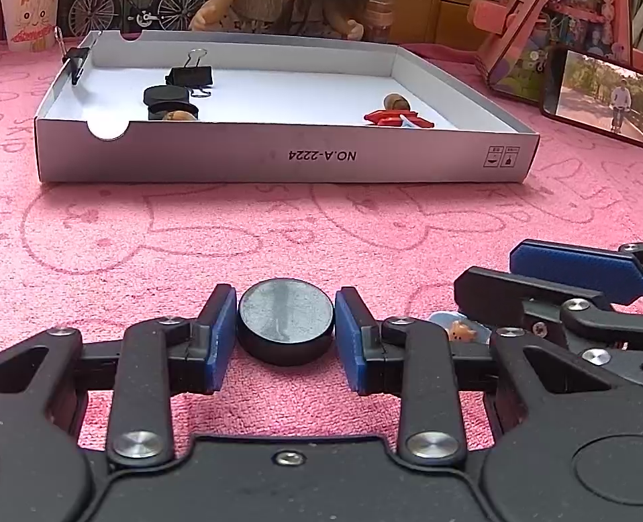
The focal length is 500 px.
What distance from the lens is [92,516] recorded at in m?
0.050

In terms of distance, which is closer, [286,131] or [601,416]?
[601,416]

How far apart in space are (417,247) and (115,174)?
15.2cm

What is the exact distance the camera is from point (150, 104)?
31.9 centimetres

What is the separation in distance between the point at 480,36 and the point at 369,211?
0.503m

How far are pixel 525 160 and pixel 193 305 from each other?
23.6 centimetres

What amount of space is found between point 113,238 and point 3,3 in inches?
15.15

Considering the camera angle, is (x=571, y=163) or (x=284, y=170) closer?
(x=284, y=170)

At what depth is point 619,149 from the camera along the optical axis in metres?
0.431

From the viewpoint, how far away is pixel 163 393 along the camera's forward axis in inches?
3.03

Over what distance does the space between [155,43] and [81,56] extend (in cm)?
11.1

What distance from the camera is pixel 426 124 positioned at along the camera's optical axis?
0.353 m

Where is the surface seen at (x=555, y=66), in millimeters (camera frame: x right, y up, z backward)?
(249, 193, -456)

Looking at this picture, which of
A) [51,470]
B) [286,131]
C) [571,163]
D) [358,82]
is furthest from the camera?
[358,82]

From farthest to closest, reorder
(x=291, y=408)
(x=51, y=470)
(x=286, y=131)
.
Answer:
(x=286, y=131), (x=291, y=408), (x=51, y=470)

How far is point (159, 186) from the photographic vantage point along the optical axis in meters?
0.241

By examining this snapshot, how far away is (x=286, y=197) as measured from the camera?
25.3 centimetres

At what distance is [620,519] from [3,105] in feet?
1.290

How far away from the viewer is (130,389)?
7.7 cm

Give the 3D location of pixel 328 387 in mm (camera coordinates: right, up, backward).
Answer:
(3, -42, -161)

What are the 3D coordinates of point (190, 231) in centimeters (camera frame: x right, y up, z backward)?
(-5.8, 1.2, -21.6)

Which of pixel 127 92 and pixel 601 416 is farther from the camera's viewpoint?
pixel 127 92

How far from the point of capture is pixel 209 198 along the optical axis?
241 millimetres
